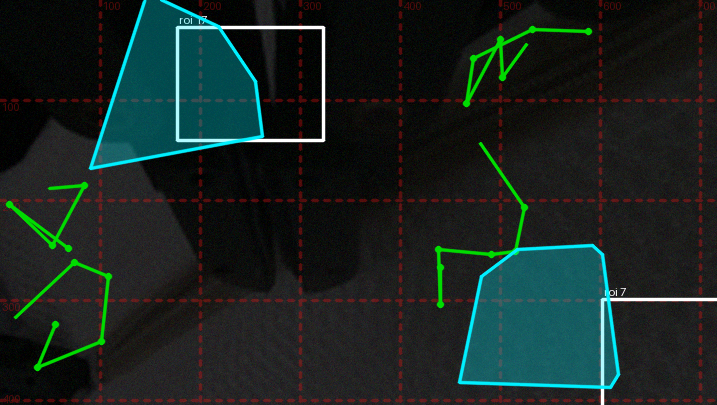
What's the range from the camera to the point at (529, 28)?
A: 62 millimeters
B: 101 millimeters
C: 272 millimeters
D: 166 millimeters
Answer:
B
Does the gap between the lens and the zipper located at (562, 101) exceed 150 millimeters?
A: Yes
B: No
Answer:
B
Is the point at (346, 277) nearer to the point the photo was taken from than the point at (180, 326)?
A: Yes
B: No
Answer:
A
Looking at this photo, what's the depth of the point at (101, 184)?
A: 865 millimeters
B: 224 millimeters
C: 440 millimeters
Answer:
B
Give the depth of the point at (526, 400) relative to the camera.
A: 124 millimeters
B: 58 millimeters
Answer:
A
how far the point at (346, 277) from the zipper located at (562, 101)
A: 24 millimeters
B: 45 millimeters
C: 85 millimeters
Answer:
B
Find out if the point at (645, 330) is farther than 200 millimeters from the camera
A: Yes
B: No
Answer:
B
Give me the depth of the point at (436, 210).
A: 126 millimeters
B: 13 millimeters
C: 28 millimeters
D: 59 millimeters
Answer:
A
